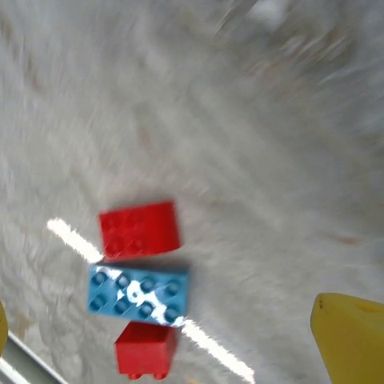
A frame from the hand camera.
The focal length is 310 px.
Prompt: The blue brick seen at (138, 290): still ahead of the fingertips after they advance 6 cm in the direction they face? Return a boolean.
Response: true

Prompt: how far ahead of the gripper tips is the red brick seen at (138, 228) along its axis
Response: 9.7 cm

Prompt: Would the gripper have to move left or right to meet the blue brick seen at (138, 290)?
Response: left

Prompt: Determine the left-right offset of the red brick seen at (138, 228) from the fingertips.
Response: 1.1 cm to the left

